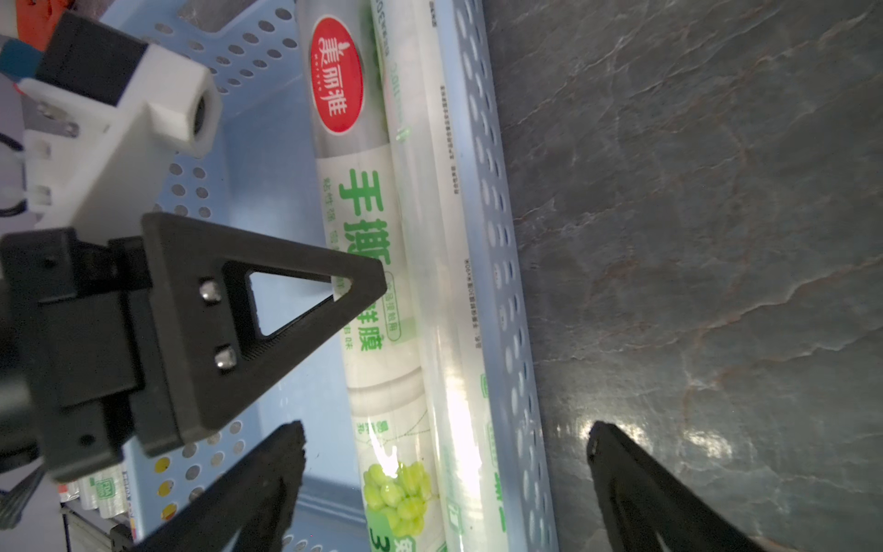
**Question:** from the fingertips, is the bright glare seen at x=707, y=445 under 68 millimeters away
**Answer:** no

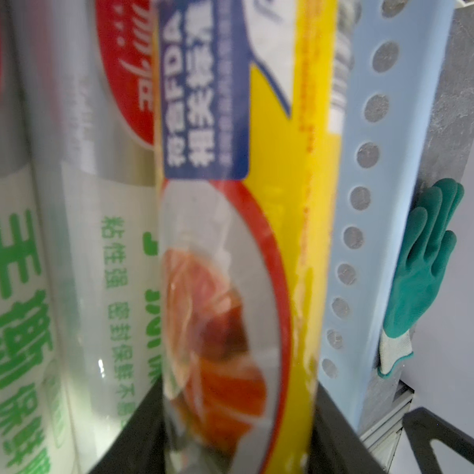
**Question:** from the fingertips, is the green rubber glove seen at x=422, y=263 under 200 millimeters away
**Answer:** no

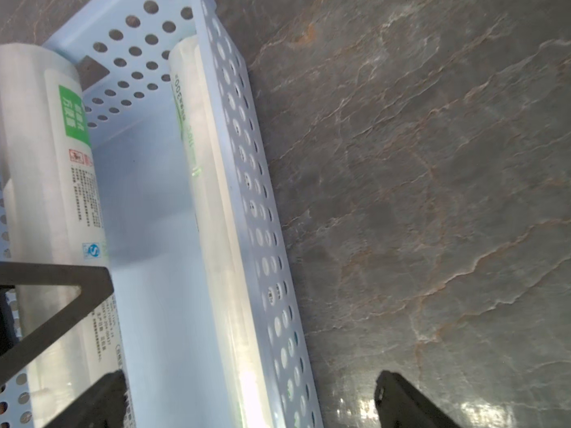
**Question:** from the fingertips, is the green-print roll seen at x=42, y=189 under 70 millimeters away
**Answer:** no

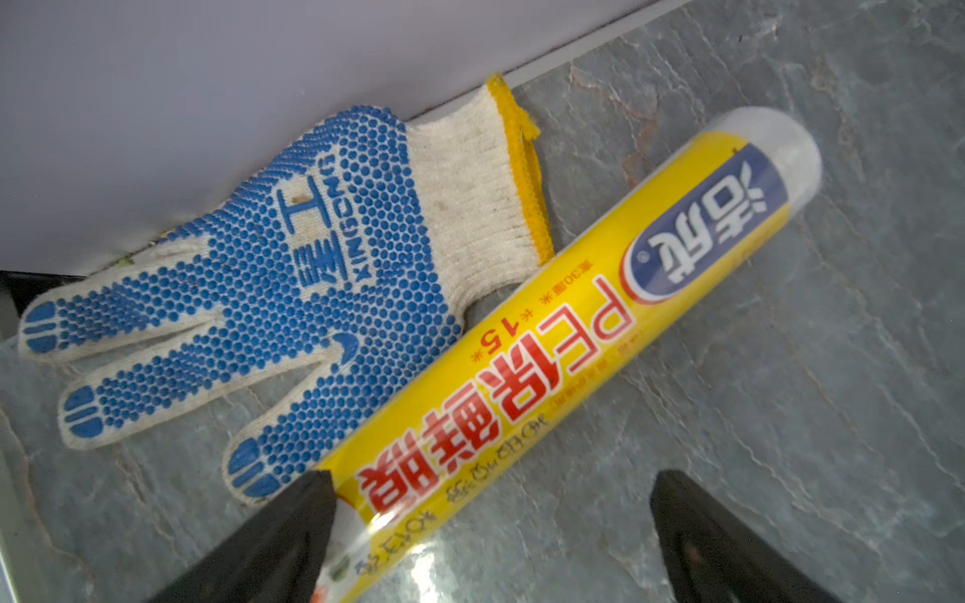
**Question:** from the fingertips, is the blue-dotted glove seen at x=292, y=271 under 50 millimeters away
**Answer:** no

